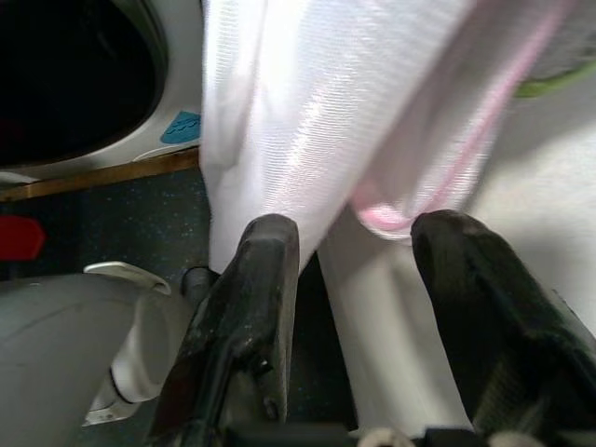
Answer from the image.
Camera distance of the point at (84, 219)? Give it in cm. 64.4 cm.
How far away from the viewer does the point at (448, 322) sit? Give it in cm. 8.1 cm.
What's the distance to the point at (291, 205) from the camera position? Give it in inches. 5.0 in.
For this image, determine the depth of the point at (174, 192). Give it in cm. 65.6 cm.
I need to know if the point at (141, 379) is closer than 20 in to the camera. Yes.
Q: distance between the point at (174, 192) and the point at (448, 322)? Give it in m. 0.631 m.
